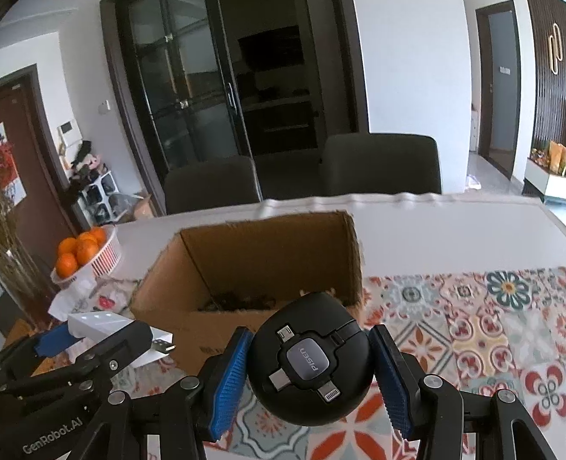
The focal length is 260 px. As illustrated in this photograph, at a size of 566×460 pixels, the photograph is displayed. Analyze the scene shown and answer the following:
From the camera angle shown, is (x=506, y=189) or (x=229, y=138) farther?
(x=506, y=189)

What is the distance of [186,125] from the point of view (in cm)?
160.5

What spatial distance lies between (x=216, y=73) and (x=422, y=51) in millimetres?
1161

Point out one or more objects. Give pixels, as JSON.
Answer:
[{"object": "round black cable reel", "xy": [310, 367]}]

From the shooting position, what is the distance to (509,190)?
192.5cm

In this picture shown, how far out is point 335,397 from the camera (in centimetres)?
8.2

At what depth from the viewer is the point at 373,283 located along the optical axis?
1.299ft

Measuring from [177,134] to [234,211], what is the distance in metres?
1.280

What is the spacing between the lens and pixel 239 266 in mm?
368

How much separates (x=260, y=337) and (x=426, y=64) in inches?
58.39

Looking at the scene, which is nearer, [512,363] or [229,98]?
[512,363]

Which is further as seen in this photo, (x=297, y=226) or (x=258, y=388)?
(x=297, y=226)

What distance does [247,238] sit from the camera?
340 mm

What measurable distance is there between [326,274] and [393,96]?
1.226m

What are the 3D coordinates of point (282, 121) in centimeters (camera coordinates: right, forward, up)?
(-3.3, 325.5, 142.6)

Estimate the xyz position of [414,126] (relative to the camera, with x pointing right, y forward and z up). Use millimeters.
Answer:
(692, 1223, 587)

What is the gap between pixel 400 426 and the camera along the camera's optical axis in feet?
0.191

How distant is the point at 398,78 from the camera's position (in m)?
1.098
